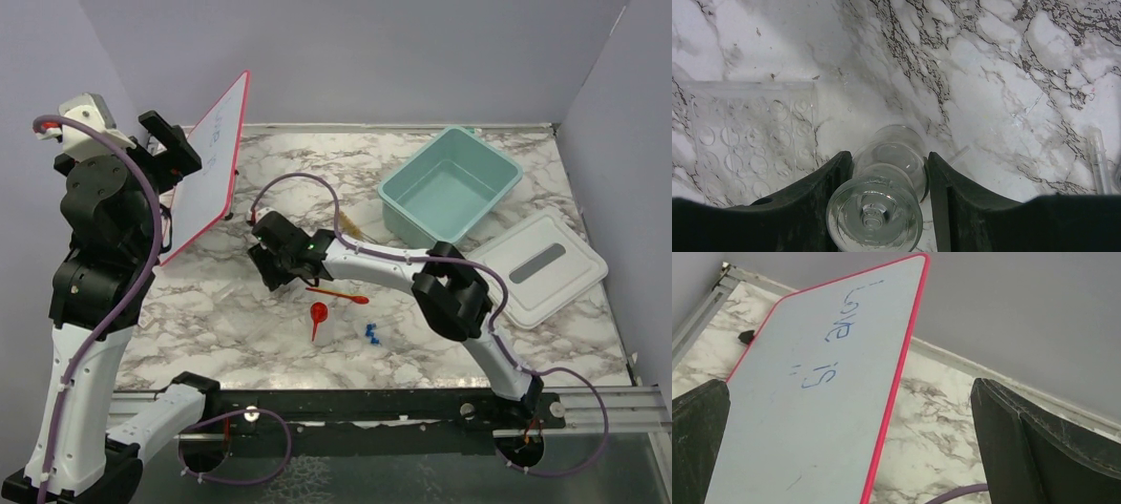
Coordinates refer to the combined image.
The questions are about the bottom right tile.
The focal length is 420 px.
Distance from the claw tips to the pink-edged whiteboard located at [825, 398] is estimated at 33.1 cm.
